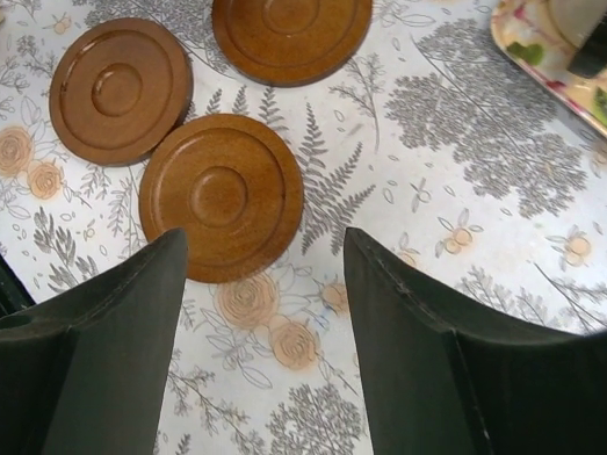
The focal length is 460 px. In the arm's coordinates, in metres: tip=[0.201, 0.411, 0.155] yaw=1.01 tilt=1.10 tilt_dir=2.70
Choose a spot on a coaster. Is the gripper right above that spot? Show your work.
Coaster: at (223, 177)
Going straight down, the gripper lands at: (320, 260)
Gap right in the image ≈ -0.060 m
Gap up in the image ≈ 0.053 m
Image right, in the arm's axes = (cos(yaw), sin(yaw)) = (cos(1.01), sin(1.01)) = (0.532, 0.847)
Image up, in the arm's axes = (-sin(yaw), cos(yaw)) = (-0.847, 0.532)
Move = gap right × image right + gap up × image up = -0.060 × (0.532, 0.847) + 0.053 × (-0.847, 0.532) = (-0.077, -0.023) m
Target = tip + move = (0.201, 0.411) + (-0.077, -0.023) = (0.124, 0.388) m
Length of the move = √((-0.077)² + (-0.023)²) = 0.080 m
Lined up (within 0.02 m)? 0.080 ≥ 0.02, so no
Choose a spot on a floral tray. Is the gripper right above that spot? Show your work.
Floral tray: at (605, 100)
Going straight down, the gripper lands at: (320, 260)
Gap right in the image ≈ 0.166 m
Gap up in the image ≈ 0.088 m
Image right, in the arm's axes = (cos(yaw), sin(yaw)) = (cos(1.01), sin(1.01)) = (0.532, 0.847)
Image up, in the arm's axes = (-sin(yaw), cos(yaw)) = (-0.847, 0.532)
Move = gap right × image right + gap up × image up = 0.166 × (0.532, 0.847) + 0.088 × (-0.847, 0.532) = (0.014, 0.187) m
Target = tip + move = (0.201, 0.411) + (0.014, 0.187) = (0.215, 0.598) m
Length of the move = √(0.014² + 0.187²) = 0.188 m
Lined up (within 0.02 m)? 0.188 ≥ 0.02, so no
